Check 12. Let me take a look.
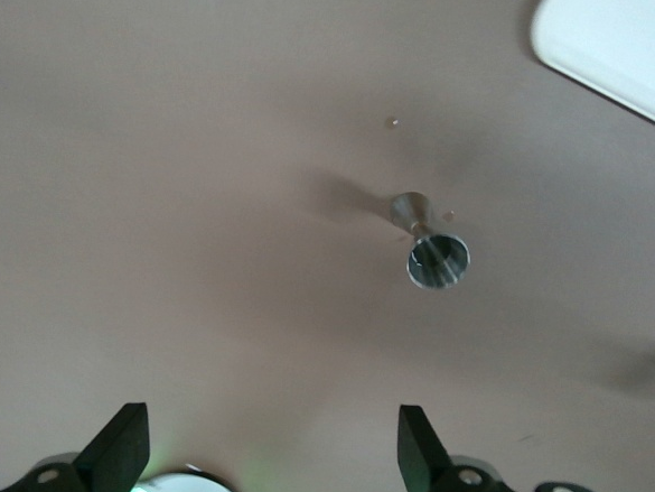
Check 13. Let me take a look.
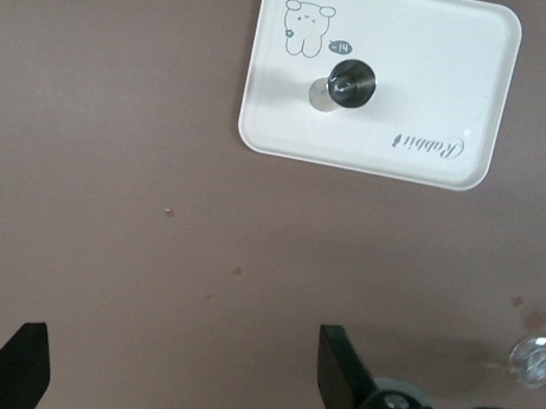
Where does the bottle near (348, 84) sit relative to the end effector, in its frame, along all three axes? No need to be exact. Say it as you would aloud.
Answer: one hundred forty-one millimetres right, one hundred twenty-eight millimetres up, two hundred eighty-seven millimetres forward
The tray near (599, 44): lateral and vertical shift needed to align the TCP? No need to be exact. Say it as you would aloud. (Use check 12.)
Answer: two hundred sixty-three millimetres right, two hundred thirty-two millimetres up
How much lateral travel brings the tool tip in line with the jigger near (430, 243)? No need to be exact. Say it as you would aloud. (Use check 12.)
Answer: one hundred thirteen millimetres right
